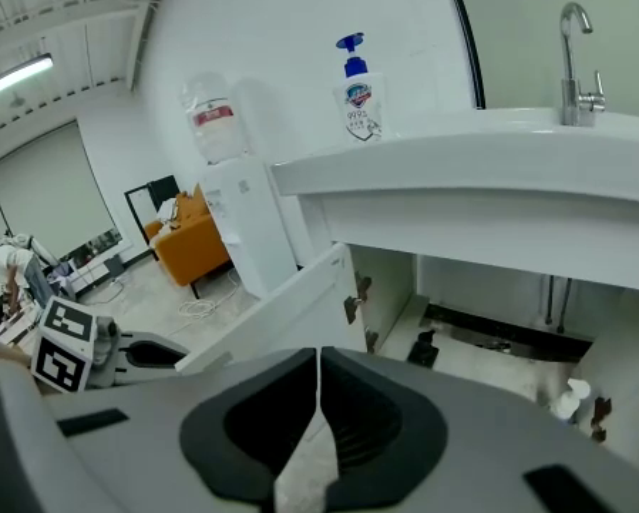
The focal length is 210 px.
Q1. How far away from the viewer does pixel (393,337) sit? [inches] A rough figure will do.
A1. 26 inches or so.

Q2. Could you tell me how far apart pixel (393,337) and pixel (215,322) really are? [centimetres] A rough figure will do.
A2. About 112 centimetres, straight-line.

